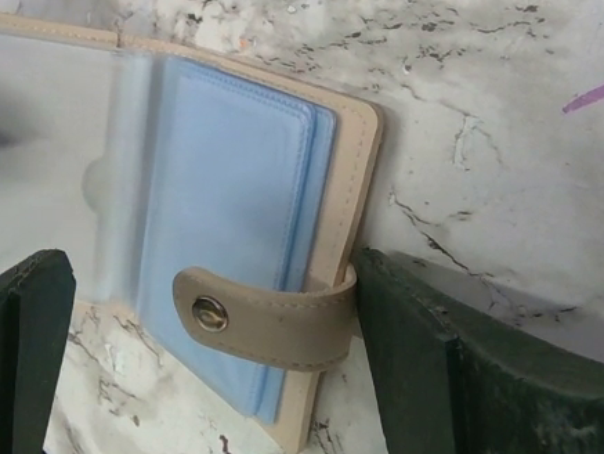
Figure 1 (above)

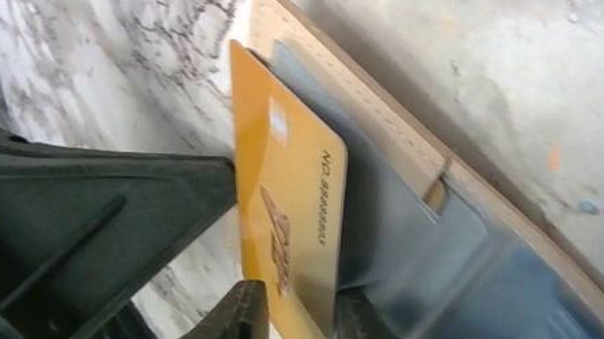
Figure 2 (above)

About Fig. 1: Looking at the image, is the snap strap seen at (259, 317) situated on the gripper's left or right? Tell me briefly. The answer is right.
